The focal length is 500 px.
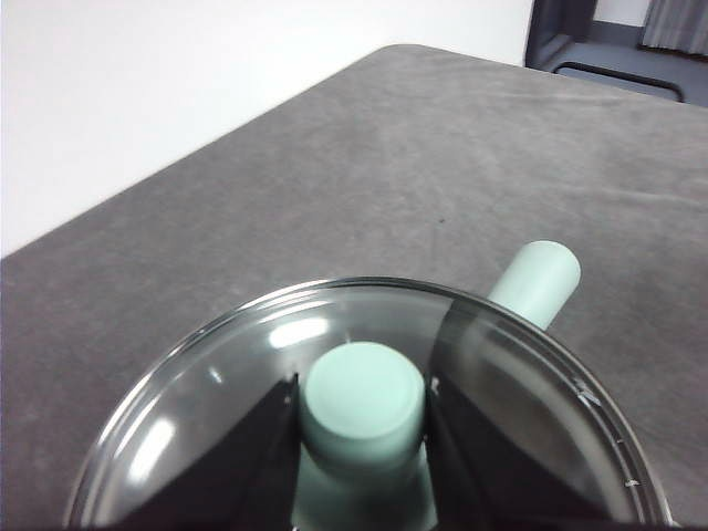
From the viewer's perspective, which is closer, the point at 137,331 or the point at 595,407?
the point at 595,407

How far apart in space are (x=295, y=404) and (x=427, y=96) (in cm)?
60.3

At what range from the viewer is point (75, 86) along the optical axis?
432 mm

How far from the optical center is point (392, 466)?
10.3cm

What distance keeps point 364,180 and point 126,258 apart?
232 mm

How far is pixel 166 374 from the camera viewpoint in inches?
6.64

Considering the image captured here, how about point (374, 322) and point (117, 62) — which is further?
point (117, 62)

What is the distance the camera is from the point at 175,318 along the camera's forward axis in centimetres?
37.7

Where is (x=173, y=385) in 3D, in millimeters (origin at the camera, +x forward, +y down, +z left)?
(169, 40, 63)

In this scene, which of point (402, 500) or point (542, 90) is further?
point (542, 90)

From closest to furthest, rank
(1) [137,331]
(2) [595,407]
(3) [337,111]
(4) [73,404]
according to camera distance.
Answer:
(2) [595,407], (4) [73,404], (1) [137,331], (3) [337,111]

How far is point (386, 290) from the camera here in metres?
0.194

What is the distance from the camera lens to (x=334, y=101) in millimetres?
643

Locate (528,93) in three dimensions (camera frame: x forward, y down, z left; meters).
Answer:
(0.645, -0.221, -0.212)

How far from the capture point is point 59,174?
1.466ft

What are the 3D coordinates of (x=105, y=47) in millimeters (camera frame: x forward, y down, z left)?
(439, -191, 223)

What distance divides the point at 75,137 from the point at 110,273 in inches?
5.23

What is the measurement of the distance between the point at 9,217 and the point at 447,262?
372mm

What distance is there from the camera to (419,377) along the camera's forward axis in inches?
4.29

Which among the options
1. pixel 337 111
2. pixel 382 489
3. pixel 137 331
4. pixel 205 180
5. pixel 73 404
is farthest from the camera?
pixel 337 111

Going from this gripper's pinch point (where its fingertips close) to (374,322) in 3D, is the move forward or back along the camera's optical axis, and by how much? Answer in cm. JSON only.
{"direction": "forward", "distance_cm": 6.8}

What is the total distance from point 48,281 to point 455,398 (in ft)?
1.352

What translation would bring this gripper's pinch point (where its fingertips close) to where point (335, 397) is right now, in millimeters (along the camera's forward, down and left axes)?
(-19, -2, 6)

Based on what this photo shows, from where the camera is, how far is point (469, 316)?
184mm

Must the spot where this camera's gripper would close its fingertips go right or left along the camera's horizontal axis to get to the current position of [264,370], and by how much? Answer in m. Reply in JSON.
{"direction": "left", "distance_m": 0.036}

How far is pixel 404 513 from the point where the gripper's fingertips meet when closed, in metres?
0.029

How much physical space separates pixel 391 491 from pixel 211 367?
0.090 meters
